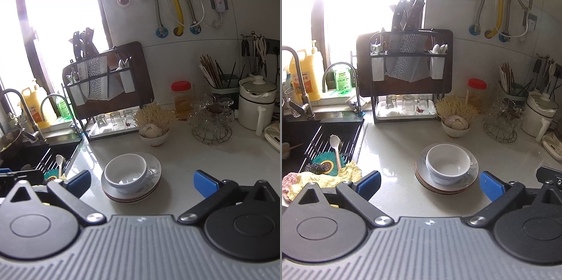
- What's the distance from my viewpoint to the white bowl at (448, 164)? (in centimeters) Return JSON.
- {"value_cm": 49.2}
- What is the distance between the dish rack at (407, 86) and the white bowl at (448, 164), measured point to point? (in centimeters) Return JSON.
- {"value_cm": 36.8}
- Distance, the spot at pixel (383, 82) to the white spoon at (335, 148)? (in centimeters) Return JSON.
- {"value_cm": 34.7}
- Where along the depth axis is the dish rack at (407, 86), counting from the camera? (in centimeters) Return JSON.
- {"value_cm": 65.1}
